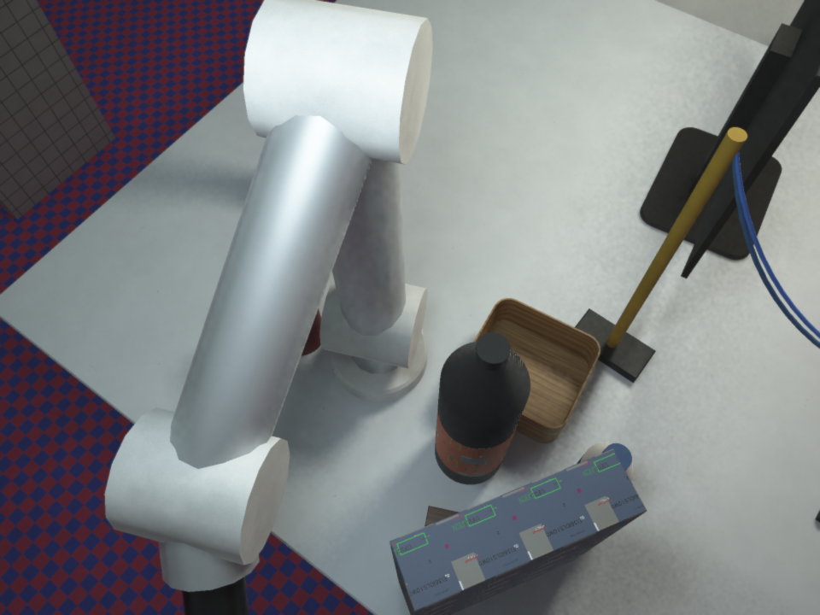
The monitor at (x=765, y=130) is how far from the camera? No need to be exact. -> 70 centimetres
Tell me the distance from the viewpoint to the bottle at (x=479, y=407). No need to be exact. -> 61 centimetres
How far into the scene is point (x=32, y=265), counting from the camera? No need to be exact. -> 186 centimetres
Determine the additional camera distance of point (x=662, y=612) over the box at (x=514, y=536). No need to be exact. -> 24 centimetres
